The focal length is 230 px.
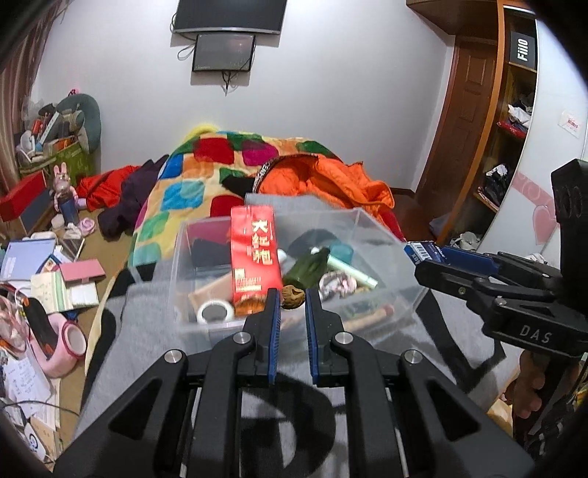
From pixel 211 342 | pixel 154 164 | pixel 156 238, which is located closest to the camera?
pixel 211 342

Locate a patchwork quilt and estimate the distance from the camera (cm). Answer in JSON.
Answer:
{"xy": [191, 176], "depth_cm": 64.6}

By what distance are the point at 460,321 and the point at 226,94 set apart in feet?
5.67

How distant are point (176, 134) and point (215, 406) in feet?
5.86

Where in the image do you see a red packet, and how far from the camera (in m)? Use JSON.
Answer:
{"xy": [255, 253], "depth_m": 0.257}

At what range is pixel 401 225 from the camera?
1817mm

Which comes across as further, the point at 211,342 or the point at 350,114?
the point at 350,114

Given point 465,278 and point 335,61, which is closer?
point 465,278

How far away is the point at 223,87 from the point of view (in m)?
1.29

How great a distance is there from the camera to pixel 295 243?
1.053 feet

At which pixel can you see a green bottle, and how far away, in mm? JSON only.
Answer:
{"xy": [307, 268], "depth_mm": 257}

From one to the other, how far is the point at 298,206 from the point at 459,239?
146.0cm

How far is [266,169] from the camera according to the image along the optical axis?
0.60 metres

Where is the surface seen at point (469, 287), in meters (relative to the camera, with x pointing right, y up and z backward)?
(0.106, -0.030, -0.103)

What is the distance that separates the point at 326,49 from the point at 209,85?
909mm

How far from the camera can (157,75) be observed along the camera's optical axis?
1.05 metres

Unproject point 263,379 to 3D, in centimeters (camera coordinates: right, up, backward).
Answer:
(-1.0, -4.8, -6.5)

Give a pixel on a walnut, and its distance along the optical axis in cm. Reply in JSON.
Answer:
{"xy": [293, 296], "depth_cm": 12.9}

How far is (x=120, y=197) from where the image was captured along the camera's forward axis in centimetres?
65.9

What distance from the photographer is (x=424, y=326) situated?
23.9 centimetres

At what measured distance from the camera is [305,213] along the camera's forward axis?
303 millimetres

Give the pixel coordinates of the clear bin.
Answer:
(382, 235)

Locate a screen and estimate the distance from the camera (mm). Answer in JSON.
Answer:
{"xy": [224, 53], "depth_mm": 1062}
